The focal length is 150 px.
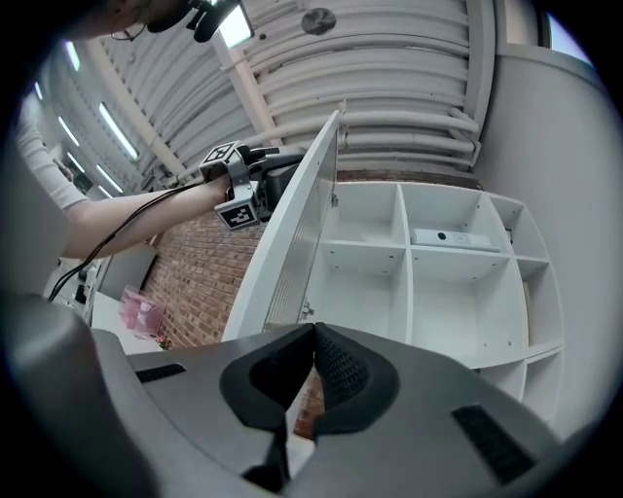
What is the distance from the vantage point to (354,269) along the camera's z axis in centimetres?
60.9

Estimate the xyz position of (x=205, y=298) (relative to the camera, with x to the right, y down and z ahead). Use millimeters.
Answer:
(-831, 389, 950)

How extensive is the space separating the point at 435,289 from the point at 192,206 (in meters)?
0.831

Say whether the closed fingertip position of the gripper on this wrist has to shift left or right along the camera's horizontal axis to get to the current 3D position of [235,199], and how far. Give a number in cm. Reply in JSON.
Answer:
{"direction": "left", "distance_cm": 10.9}

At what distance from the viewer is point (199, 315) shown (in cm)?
88.6

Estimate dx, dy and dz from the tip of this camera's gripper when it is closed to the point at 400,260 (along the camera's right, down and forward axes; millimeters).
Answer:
(302, -10, 355)

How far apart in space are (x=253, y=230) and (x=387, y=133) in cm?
130.0

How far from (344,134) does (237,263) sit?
1299 mm

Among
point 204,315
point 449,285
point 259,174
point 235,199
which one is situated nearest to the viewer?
point 235,199

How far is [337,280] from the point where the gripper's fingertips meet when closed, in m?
0.566

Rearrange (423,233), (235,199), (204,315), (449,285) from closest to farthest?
1. (235,199)
2. (423,233)
3. (449,285)
4. (204,315)

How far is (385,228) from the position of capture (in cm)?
72.5

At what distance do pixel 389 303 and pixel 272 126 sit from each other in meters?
1.822

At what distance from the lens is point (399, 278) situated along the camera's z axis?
1.512 ft

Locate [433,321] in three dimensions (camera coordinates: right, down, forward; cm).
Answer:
(48.2, 29.9, 46.2)

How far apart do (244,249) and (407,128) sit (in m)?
1.557

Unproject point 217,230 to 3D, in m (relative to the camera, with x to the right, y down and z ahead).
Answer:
(-0.986, -0.178, 1.344)

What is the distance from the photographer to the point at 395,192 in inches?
23.13

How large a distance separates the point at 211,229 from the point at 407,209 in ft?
5.657

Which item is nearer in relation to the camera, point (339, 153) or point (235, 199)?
point (235, 199)

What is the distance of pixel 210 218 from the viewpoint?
151.9 centimetres

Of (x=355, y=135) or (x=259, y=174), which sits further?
(x=355, y=135)

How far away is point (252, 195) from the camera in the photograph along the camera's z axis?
0.665ft

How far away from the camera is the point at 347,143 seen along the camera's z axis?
0.998 metres

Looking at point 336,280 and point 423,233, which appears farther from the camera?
point 336,280

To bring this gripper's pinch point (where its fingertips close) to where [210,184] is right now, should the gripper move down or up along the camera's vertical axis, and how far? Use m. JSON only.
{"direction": "up", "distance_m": 0.162}

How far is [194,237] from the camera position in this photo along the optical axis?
56.37 inches
